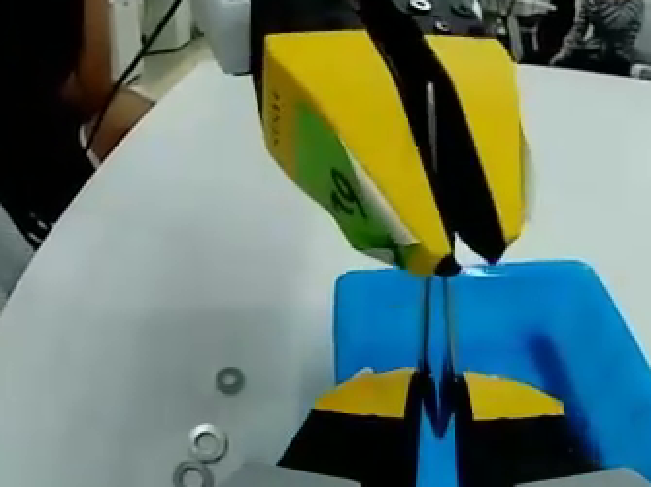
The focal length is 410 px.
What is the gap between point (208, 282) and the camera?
9.90 inches

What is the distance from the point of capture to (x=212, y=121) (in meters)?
0.439

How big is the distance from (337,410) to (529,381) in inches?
5.29

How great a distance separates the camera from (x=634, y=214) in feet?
0.901

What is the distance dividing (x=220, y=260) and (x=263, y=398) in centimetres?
10.5

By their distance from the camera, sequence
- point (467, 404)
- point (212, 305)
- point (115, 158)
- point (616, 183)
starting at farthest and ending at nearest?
point (115, 158) → point (616, 183) → point (212, 305) → point (467, 404)

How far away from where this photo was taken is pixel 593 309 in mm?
158

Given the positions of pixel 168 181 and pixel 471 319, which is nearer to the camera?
pixel 471 319

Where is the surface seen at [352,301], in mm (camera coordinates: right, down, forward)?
(11, 24, 172)

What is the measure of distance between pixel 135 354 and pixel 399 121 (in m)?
0.206

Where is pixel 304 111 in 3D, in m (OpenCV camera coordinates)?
(-0.004, -0.023, 0.070)

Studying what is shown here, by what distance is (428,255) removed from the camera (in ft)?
0.201

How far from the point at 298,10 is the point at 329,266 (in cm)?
19.3

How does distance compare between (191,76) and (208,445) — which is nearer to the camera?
(208,445)

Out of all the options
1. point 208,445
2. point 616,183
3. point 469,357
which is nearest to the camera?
point 208,445

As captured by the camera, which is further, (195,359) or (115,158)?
(115,158)

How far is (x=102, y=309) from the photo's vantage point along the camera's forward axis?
0.234 meters

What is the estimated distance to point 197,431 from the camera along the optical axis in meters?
0.176

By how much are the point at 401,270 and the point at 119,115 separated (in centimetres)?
71.1

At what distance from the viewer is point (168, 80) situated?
2855 mm

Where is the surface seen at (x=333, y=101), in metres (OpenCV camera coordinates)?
(0.001, -0.024, 0.067)

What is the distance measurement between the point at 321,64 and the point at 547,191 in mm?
305

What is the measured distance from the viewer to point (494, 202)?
63 millimetres
